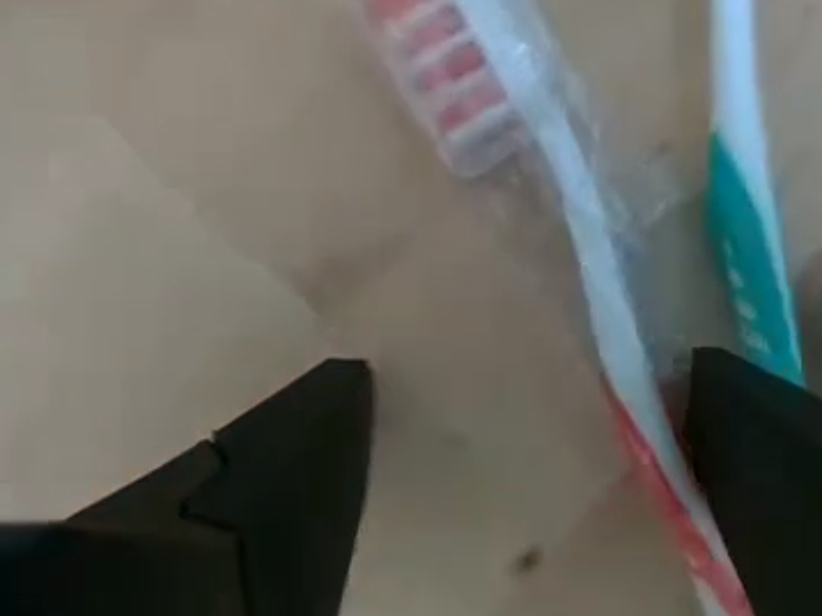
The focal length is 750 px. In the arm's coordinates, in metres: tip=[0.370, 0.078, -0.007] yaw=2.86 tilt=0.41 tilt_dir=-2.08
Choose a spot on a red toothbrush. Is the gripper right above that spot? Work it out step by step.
Red toothbrush: at (582, 210)
Spot straight below the gripper: (527, 371)
Offset right in the image ≈ 0.007 m
Offset up in the image ≈ 0.024 m
Image right, in the arm's axes = (cos(yaw), sin(yaw)) = (cos(2.86), sin(2.86)) = (-0.961, 0.278)
Image up, in the arm's axes = (-sin(yaw), cos(yaw)) = (-0.278, -0.961)
Move = offset right × image right + offset up × image up = 0.007 × (-0.961, 0.278) + 0.024 × (-0.278, -0.961) = (-0.013, -0.021) m
New position = tip + move = (0.370, 0.078) + (-0.013, -0.021) = (0.357, 0.057) m
Distance to move = √((-0.013)² + (-0.021)²) = 0.025 m
Lined up (within 0.02 m)? 0.025 ≥ 0.02, so no
